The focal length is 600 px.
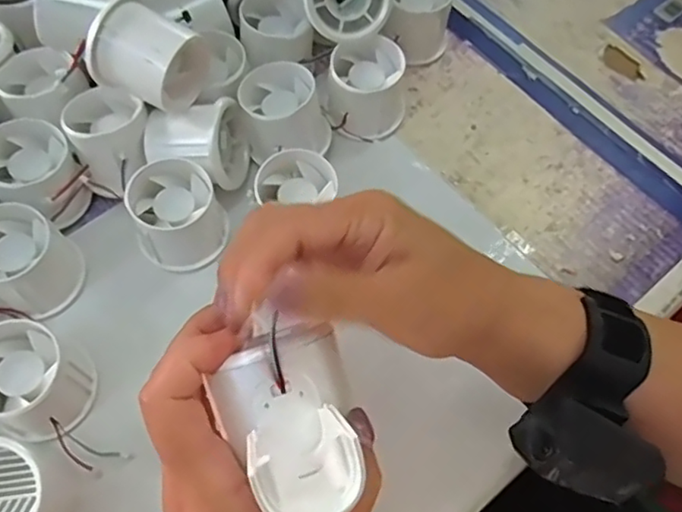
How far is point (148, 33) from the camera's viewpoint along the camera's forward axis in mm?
350

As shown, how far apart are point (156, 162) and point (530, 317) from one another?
240 millimetres

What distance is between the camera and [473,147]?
1.443 feet

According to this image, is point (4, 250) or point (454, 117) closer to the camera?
point (4, 250)

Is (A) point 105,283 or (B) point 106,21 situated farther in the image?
(A) point 105,283

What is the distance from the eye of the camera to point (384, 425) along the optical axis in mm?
364

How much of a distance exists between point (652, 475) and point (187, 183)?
298mm

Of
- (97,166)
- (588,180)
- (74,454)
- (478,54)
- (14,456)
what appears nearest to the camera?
(14,456)

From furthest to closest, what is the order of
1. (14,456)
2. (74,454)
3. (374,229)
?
(74,454) → (14,456) → (374,229)

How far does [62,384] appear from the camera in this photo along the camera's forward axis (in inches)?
12.54

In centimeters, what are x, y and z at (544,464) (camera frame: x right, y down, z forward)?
(8.3, 8.5, 24.7)

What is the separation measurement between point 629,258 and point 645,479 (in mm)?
178

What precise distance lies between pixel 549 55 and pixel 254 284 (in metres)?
0.37

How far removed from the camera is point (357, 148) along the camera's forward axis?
436 mm

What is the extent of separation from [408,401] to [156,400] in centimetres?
18.2

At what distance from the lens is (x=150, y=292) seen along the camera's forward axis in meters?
0.38

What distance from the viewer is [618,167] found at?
0.44 metres

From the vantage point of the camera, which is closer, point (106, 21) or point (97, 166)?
point (106, 21)

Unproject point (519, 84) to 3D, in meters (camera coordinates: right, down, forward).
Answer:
(0.139, -0.133, 0.469)

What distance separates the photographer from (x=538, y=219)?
41.7 centimetres

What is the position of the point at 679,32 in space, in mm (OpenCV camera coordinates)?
(284, -188, 506)

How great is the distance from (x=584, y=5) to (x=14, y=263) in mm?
479

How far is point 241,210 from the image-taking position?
40.9 cm
